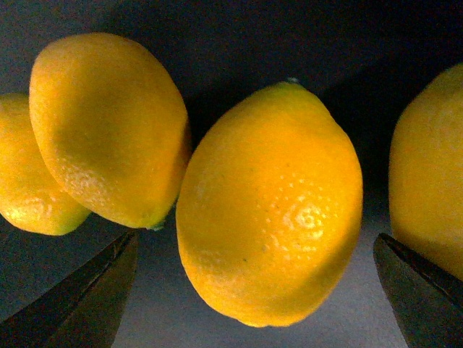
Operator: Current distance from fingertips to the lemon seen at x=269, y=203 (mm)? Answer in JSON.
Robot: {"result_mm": 26}
